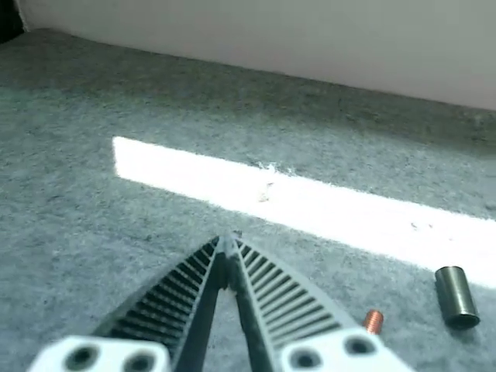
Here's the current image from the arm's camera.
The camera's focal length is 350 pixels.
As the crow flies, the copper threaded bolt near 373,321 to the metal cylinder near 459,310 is 50 mm.
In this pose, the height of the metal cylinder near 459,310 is 15 mm.
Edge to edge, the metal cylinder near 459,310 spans 19 mm.
